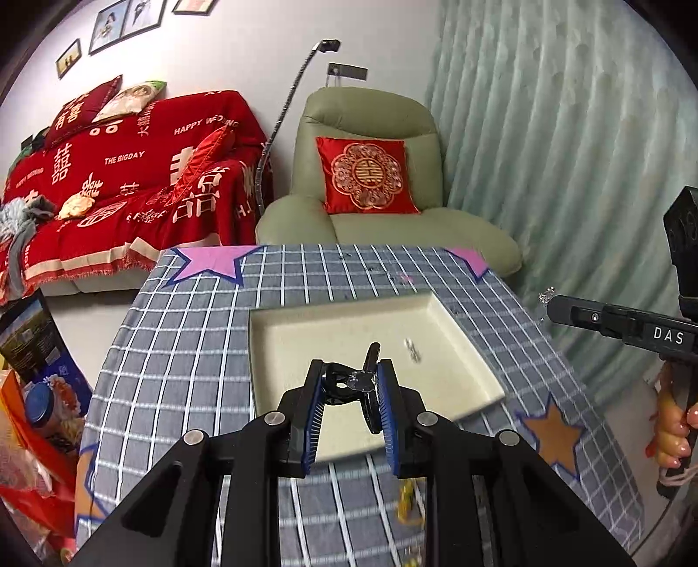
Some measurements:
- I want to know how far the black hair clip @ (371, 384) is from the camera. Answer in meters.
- Approximately 0.121 m.
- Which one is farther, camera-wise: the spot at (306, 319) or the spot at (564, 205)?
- The spot at (564, 205).
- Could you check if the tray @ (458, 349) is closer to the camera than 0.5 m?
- Yes.
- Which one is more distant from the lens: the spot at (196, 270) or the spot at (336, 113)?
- The spot at (336, 113).
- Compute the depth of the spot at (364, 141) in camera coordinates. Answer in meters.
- Approximately 1.047 m.
